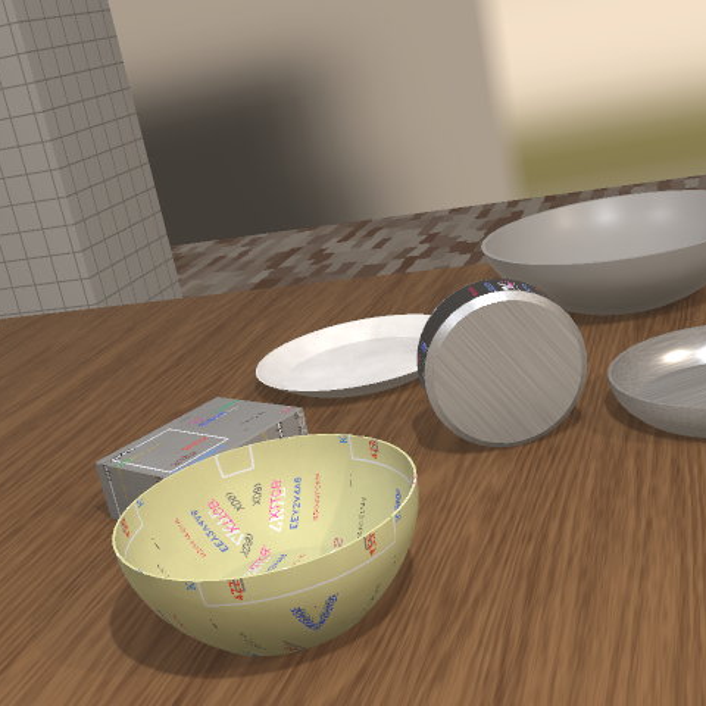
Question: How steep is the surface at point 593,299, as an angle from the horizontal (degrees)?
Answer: 45

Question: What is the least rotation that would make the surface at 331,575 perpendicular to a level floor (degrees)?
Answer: 10

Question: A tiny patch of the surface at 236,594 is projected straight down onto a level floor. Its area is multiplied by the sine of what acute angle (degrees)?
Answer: 7

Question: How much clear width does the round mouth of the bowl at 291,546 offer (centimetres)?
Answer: 13

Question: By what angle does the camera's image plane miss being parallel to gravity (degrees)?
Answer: 18

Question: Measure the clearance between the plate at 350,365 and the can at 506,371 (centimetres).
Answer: 8

